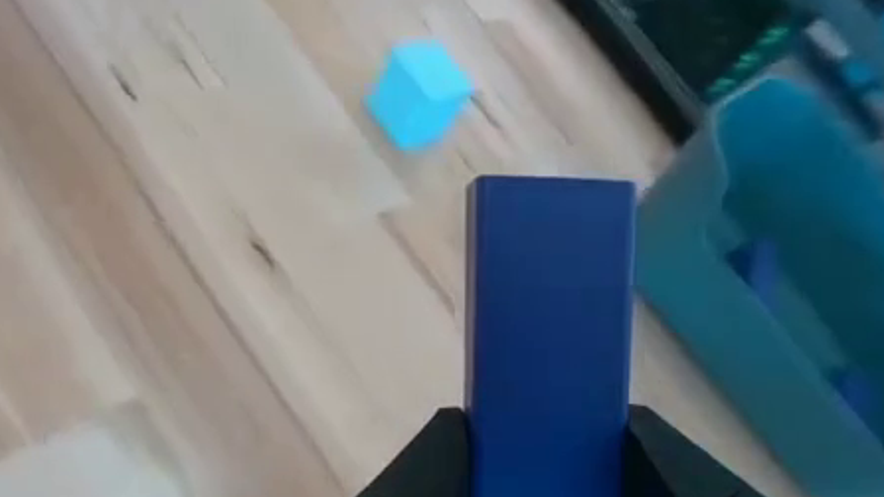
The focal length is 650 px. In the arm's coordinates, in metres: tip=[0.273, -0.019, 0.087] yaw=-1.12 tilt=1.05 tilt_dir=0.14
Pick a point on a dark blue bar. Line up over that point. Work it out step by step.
Dark blue bar: at (550, 444)
Going straight down, the gripper lands at: (526, 439)
Error right in the image ≈ -0.006 m (measured in the arm's xy plane; from this camera angle, the point appears right of the landing spot)
Error up in the image ≈ -0.008 m
Image right, in the arm's axes = (cos(yaw), sin(yaw)) = (cos(-1.12), sin(-1.12)) = (0.436, -0.900)
Image up, in the arm's axes = (-sin(yaw), cos(yaw)) = (0.900, 0.436)
Move = error right * image right + error up * image up = -0.006 * (0.436, -0.900) + (-0.008) * (0.900, 0.436) = (-0.010, 0.002) m
Target = tip + move = (0.273, -0.019) + (-0.010, 0.002) = (0.263, -0.017) m
Length of the move = sqrt((-0.010)^2 + 0.002^2) = 0.010 m
Lined up before the move (within 0.02 m)? 0.010 < 0.02, so yes
